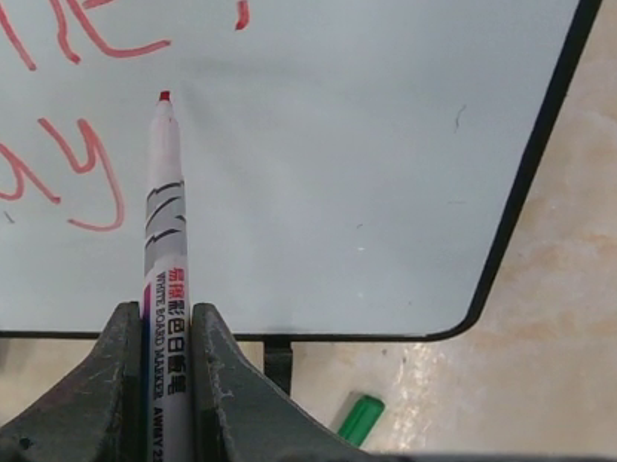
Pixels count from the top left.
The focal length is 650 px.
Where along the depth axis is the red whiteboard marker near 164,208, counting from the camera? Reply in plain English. It's roughly 14.7 centimetres from the lens.
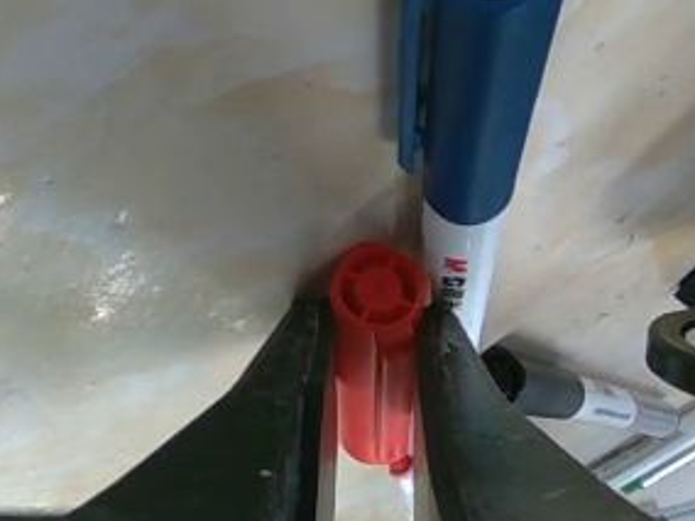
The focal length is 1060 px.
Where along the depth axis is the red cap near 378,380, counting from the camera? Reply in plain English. It's roughly 14.5 centimetres from the lens.
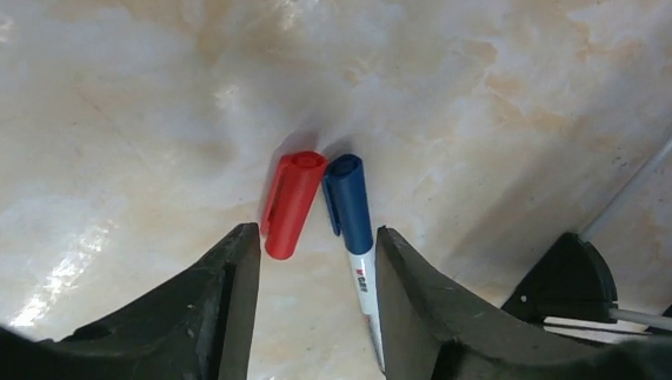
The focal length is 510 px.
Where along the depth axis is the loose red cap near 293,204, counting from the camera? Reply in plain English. It's roughly 16.6 centimetres from the lens.
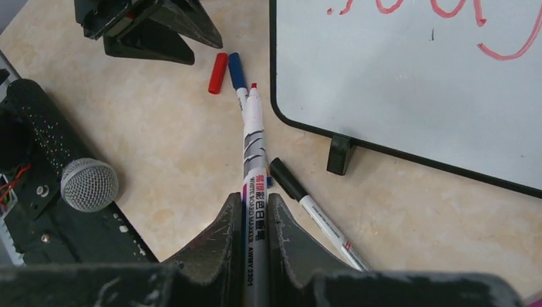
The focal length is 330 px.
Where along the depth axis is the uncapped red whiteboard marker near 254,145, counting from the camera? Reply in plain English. It's roughly 14.7 centimetres from the lens.
